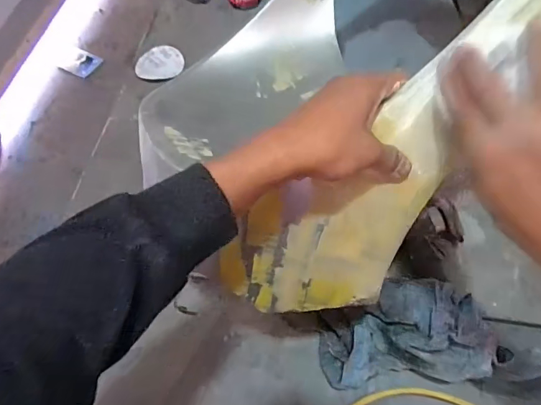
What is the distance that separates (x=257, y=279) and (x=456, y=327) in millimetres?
265

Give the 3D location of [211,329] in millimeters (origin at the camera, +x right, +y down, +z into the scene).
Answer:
(-84, 186, 626)

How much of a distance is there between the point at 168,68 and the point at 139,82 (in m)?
0.063

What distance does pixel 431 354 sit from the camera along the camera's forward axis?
0.516 m

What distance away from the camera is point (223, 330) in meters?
0.622

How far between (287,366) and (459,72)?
0.466 m

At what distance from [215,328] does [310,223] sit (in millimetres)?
336

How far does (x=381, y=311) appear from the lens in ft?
1.780

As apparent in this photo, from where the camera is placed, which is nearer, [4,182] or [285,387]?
[285,387]

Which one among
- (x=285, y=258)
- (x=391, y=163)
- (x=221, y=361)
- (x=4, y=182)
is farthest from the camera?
(x=4, y=182)

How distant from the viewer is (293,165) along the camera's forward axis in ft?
0.869

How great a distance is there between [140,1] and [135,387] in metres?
0.775

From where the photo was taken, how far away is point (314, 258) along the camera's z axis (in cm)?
37.4

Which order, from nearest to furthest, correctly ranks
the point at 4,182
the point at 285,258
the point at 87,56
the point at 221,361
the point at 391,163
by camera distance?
the point at 391,163, the point at 285,258, the point at 221,361, the point at 4,182, the point at 87,56

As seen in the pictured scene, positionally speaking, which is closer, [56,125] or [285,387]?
[285,387]

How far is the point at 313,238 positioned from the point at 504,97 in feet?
0.616

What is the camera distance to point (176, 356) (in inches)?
24.18

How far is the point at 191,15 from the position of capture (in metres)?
0.906

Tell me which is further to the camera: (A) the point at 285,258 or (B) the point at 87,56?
(B) the point at 87,56

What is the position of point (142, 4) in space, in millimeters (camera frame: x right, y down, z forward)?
(-278, -434, 920)

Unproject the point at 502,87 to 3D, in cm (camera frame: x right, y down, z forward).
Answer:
(15.7, -7.8, 26.3)

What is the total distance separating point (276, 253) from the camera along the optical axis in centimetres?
37.3

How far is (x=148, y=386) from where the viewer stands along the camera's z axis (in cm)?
60.0
